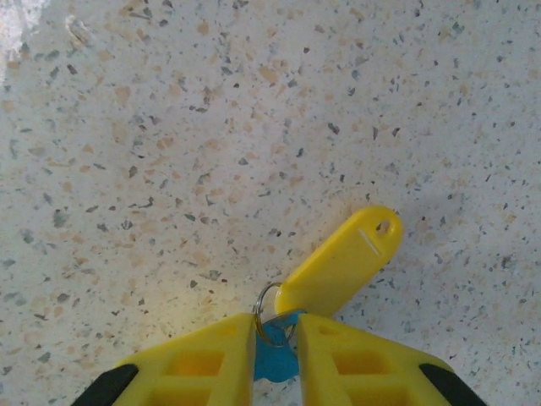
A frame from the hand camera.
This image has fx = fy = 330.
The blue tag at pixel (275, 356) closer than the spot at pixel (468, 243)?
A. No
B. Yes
B.

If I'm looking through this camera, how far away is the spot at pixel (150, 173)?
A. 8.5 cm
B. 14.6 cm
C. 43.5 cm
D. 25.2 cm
A.

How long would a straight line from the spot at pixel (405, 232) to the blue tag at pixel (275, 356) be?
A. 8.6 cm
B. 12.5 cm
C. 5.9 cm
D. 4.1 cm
C.

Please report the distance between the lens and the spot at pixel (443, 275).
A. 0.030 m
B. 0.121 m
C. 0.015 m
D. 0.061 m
B.

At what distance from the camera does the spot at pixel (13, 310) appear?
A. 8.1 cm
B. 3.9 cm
A.

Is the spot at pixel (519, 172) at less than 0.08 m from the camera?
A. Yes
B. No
B.

